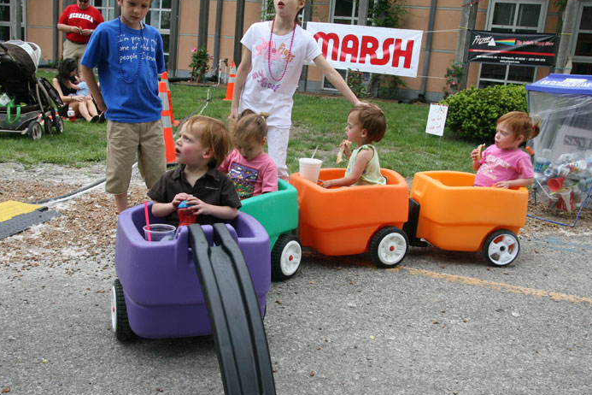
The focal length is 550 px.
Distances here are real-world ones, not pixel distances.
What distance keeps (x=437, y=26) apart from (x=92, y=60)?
13.9 meters

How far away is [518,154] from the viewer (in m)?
4.10

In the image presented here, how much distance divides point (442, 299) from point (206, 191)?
64.0 inches

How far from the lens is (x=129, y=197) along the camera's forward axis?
504cm

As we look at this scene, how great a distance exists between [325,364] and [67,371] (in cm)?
114

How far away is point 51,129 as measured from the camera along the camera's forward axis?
7549 millimetres

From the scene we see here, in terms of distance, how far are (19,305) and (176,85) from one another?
12.9 metres

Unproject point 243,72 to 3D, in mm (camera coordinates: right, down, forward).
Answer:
(-401, -946, 4119)

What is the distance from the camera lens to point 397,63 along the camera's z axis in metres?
10.00

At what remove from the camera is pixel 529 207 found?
5852 millimetres

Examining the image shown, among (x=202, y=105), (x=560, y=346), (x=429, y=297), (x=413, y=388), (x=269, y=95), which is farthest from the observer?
(x=202, y=105)

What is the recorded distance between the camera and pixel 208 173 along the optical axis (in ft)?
9.24

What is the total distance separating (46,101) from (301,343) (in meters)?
6.17

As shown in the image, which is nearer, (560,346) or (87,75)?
(560,346)

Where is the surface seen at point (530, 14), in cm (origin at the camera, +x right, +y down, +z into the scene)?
(638, -500, 1504)

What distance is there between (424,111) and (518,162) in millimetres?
9330

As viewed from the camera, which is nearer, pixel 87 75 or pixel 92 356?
pixel 92 356

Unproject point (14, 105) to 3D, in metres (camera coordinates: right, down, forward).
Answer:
(-3.76, -1.23, 7.22)

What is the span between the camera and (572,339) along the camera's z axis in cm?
298

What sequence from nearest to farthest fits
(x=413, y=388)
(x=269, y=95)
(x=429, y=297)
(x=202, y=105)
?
(x=413, y=388) → (x=429, y=297) → (x=269, y=95) → (x=202, y=105)

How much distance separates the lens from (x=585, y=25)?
14.9m

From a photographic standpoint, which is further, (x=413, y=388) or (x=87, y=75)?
(x=87, y=75)

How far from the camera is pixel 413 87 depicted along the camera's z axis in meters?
16.2
